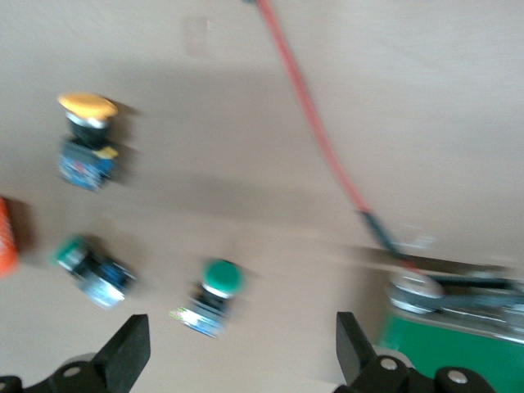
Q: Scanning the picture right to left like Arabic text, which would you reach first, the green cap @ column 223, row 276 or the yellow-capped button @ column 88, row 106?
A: The green cap
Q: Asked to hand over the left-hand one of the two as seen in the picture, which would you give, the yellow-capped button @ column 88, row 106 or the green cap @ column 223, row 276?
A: The yellow-capped button
